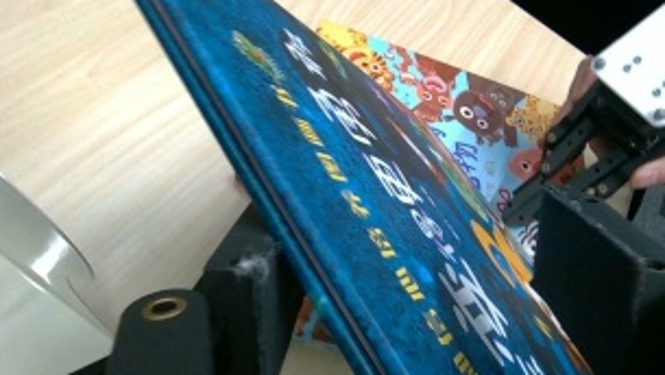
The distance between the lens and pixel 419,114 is 376 millimeters.
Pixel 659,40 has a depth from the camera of 243 millimeters.
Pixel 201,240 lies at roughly 315 millimeters from the camera.
